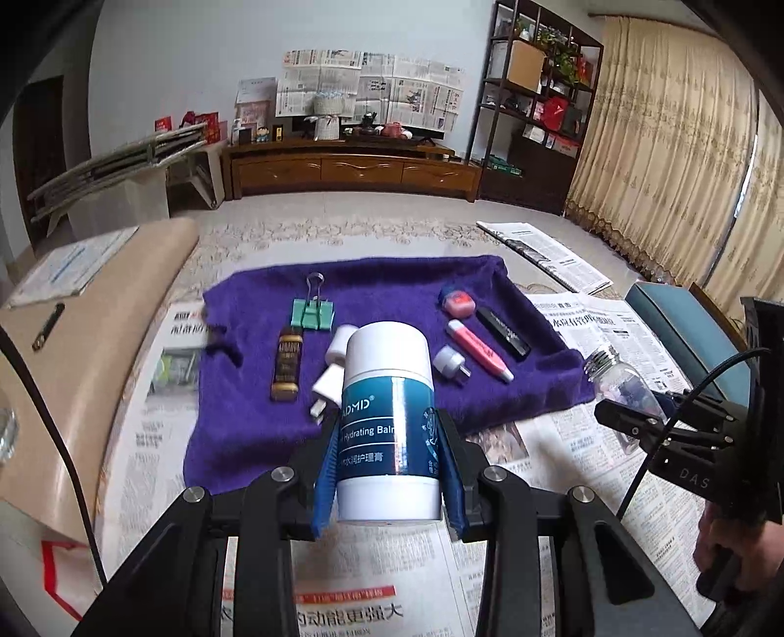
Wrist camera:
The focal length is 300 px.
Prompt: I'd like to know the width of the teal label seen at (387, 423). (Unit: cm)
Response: ~3.1 cm

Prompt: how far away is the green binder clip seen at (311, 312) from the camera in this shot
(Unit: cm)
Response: ~29.5 cm

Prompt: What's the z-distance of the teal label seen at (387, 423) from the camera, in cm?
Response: ~9.1 cm

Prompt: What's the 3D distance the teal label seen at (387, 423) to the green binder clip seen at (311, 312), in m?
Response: ~0.224 m

